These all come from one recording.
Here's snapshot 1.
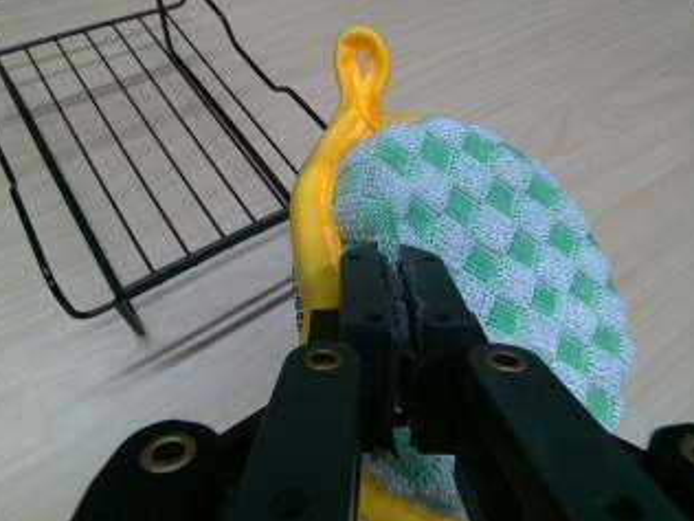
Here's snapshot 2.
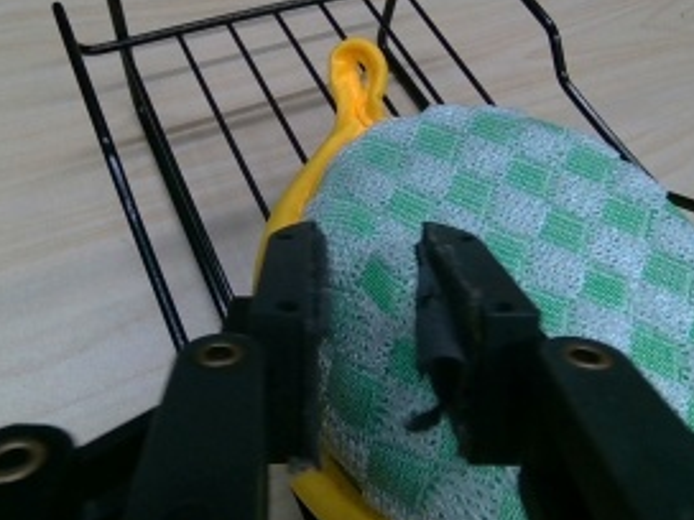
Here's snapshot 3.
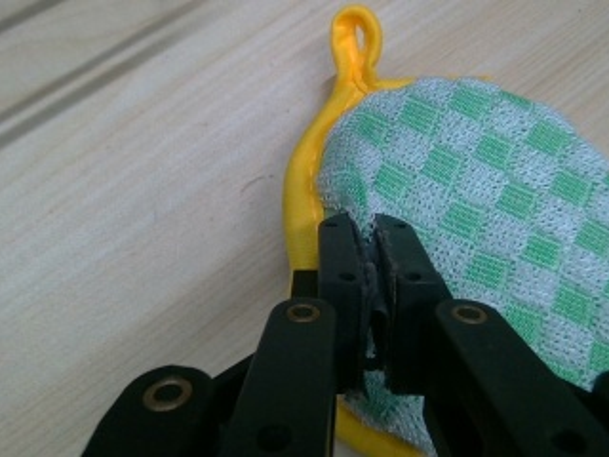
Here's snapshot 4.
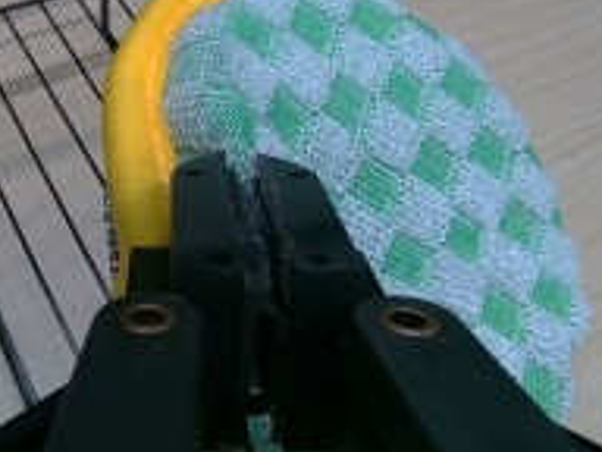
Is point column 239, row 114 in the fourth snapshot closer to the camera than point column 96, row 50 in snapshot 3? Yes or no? yes
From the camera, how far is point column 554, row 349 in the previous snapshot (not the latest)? 105 mm
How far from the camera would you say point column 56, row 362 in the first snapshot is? 221 mm
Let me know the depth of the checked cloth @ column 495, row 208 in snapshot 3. 117 mm
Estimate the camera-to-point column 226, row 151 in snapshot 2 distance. 200 mm
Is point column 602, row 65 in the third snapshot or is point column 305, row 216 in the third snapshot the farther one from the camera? point column 602, row 65 in the third snapshot
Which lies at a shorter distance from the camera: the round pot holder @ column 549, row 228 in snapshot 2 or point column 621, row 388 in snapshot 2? point column 621, row 388 in snapshot 2
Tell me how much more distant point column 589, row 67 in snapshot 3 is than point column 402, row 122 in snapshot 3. 36 mm
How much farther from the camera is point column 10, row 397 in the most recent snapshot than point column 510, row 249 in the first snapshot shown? 94 mm
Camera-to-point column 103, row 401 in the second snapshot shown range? 154 mm
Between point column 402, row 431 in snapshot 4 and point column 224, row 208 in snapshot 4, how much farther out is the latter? 26 mm
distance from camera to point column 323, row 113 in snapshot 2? 216 mm
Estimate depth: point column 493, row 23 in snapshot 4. 406 mm
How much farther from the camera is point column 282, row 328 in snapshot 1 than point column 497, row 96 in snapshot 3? 117 mm
